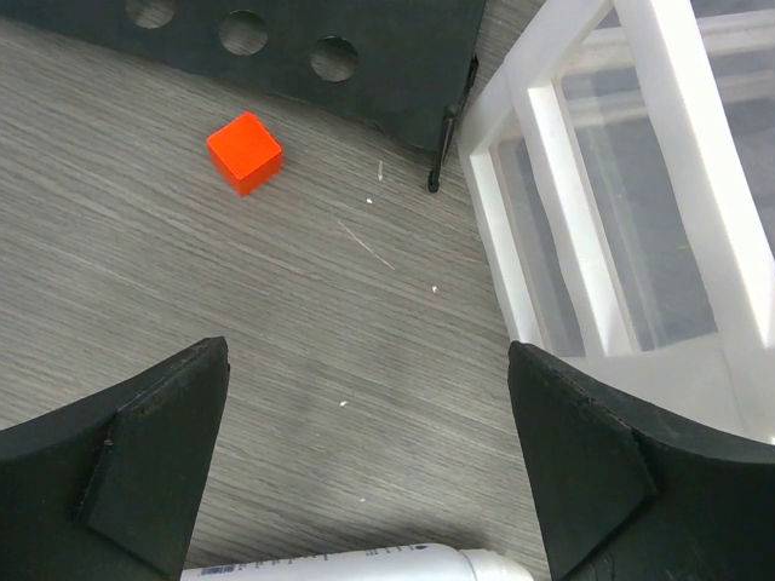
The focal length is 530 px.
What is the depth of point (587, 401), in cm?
9.5
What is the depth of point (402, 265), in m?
0.263
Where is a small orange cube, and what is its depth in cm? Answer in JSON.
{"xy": [245, 148], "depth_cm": 23.5}
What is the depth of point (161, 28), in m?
0.255
